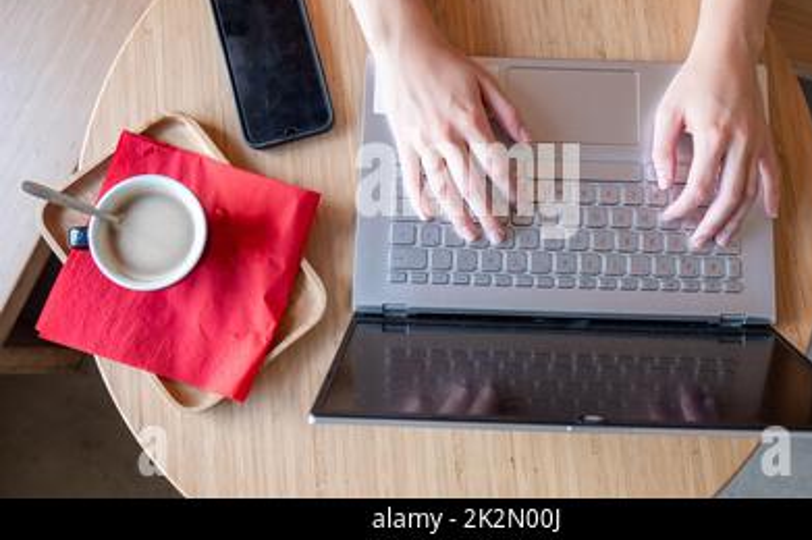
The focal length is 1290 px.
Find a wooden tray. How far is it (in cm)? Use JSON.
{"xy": [200, 144], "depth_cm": 98.3}
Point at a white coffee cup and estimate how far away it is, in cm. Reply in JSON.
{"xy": [148, 233], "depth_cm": 94.6}
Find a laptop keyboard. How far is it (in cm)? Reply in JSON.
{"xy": [580, 248], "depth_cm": 95.9}
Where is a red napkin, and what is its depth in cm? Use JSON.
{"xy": [210, 295], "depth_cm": 96.1}
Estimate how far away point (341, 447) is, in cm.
94.9
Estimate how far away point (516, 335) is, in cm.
93.3
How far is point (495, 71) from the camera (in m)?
0.99
